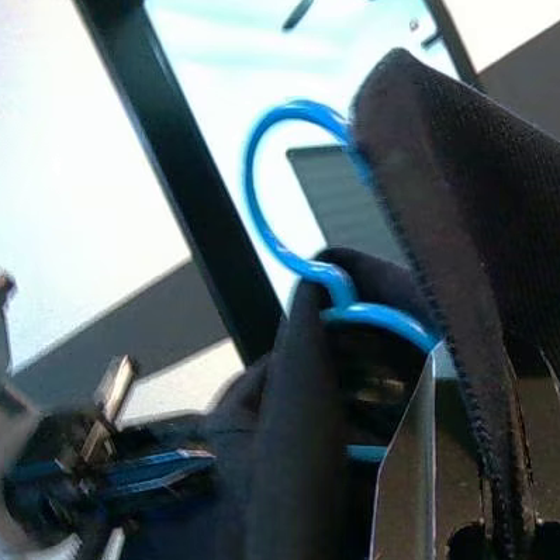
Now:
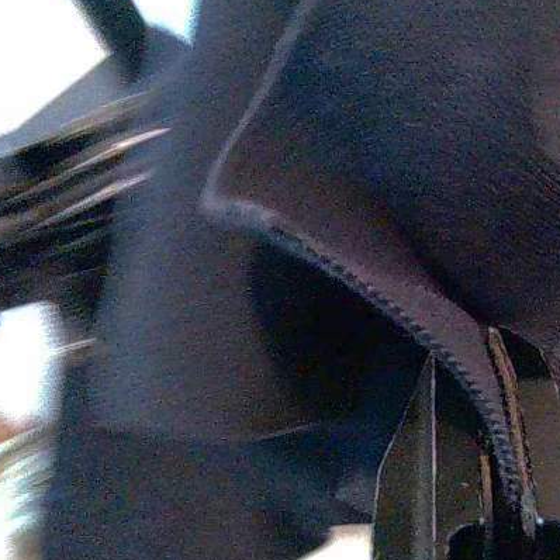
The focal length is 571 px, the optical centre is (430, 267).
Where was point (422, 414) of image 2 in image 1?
on the gripper
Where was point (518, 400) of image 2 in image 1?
on the gripper
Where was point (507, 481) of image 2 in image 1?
on the gripper
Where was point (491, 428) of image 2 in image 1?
on the gripper
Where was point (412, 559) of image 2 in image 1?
on the gripper
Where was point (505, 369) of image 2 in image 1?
on the gripper
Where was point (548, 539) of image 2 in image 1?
on the gripper
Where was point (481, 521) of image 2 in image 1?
on the gripper
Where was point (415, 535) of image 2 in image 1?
on the gripper
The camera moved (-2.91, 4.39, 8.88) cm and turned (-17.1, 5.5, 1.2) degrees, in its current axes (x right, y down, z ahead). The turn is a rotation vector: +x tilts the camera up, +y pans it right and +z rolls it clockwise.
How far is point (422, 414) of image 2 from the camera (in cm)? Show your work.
In image 1: it moves with the camera, so can't triangulate
Depth: about 7.2 cm
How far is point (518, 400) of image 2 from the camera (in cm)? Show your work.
In image 1: it moves with the camera, so can't triangulate
Depth: about 7.2 cm
